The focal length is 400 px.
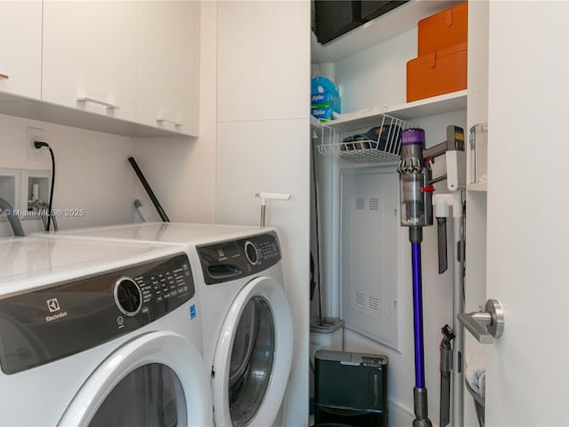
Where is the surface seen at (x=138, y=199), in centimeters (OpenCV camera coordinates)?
(-78, -7, 212)

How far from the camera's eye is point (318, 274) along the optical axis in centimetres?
234

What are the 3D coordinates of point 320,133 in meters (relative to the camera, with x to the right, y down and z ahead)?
(0.20, -0.45, 2.29)

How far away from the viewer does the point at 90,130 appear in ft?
5.99

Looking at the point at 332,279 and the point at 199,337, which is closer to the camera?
the point at 199,337

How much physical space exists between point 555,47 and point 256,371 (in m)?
1.42

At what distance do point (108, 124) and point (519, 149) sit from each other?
1.54 meters

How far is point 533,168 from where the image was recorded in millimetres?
593

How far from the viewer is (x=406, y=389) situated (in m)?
2.00

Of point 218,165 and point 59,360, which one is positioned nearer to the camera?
point 59,360

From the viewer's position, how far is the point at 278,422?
172 centimetres

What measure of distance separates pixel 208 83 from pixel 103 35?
668mm

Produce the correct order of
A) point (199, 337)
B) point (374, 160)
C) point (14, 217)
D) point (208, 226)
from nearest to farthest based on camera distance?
1. point (199, 337)
2. point (14, 217)
3. point (208, 226)
4. point (374, 160)

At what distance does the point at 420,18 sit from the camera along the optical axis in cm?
181

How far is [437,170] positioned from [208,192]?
110 centimetres

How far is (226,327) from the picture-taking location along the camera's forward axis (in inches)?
46.9

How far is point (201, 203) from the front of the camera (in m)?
2.04

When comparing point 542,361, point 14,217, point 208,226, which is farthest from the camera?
point 208,226

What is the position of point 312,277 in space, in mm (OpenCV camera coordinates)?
(154, 358, 2256)

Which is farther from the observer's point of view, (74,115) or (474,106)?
(74,115)

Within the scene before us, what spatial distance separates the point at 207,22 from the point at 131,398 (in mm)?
1745

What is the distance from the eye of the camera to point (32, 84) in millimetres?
1130

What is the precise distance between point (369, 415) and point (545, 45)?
5.52 feet
